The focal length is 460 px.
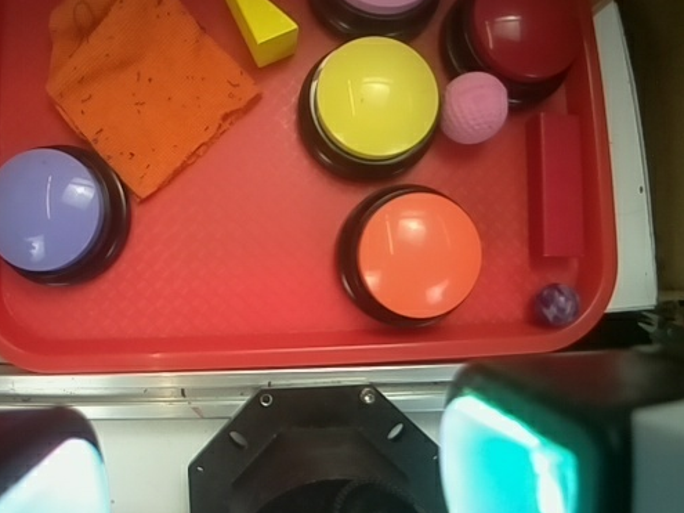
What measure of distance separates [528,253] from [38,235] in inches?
11.89

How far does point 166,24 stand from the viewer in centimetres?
28.0

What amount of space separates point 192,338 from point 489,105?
22.8 cm

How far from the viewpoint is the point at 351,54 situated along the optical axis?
270 millimetres

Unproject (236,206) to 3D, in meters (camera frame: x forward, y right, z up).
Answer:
(0.286, -0.066, 0.032)

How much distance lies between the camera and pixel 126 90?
27.5 cm

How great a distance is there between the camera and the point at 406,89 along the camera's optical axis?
27.3 centimetres

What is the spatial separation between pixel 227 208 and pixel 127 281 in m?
0.078

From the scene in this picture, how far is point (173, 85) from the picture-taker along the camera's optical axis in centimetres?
28.1

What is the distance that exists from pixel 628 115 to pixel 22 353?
439mm

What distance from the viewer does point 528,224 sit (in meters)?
0.314

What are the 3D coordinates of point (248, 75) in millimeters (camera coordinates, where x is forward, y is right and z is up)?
(291, -60, 117)

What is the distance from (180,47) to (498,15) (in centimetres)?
19.8

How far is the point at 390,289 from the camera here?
0.258 m

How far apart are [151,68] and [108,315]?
16.0 centimetres

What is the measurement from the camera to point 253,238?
28.7 centimetres

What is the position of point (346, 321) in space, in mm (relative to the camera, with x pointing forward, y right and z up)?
(292, 3, -41)

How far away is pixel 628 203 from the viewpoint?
13.33 inches
